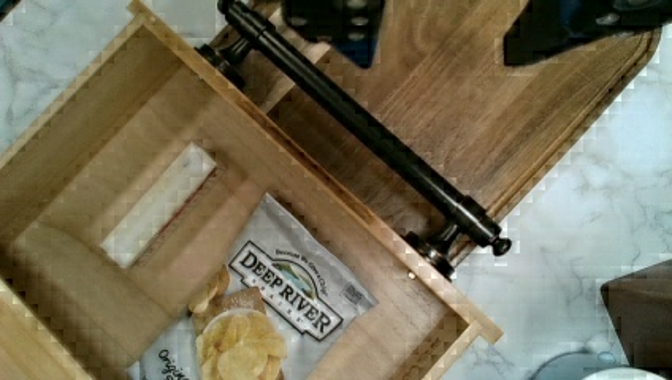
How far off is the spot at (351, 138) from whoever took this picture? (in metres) approximately 0.454 metres
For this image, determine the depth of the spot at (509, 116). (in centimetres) approximately 44.6 centimetres
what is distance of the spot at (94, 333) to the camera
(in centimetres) approximately 43.0 centimetres
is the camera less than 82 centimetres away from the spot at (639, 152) yes
